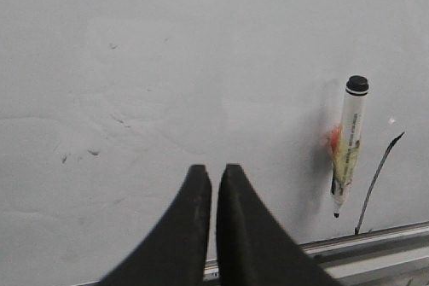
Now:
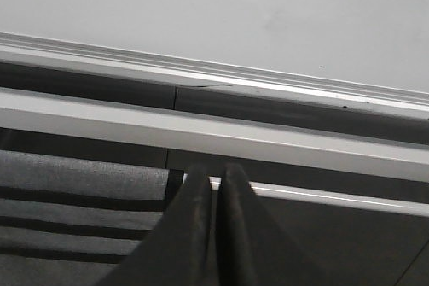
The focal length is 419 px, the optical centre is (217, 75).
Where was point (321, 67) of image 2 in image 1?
hidden
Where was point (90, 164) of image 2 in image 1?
out of view
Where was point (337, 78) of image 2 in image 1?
hidden
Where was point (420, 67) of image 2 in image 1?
hidden
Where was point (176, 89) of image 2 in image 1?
out of view
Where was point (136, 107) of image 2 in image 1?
out of view
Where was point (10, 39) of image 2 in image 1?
out of view
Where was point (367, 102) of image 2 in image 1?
hidden
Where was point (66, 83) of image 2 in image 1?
out of view
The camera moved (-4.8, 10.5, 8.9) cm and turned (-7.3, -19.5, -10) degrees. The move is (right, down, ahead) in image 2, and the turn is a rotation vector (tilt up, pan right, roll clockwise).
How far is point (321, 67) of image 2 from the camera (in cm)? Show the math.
In image 1: hidden, so can't triangulate
Depth ≈ 25.8 cm
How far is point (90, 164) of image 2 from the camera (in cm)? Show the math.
In image 1: out of view, so can't triangulate
Depth ≈ 31.3 cm
